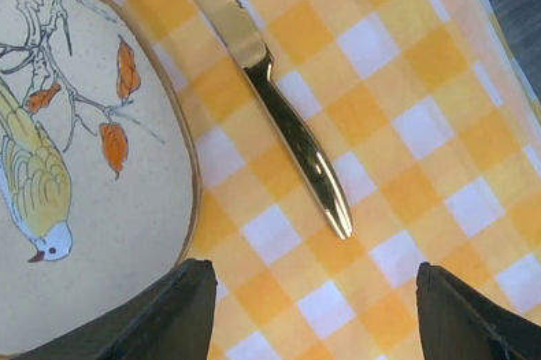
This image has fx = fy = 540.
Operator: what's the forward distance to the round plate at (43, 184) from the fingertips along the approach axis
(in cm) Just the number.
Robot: 10.9
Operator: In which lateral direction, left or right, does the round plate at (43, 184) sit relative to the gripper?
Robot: left
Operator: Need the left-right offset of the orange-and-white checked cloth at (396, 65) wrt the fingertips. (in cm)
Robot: right by 4.2
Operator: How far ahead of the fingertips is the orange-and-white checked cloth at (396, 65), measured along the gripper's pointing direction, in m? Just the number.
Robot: 0.157
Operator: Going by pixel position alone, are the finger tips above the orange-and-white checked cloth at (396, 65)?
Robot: no
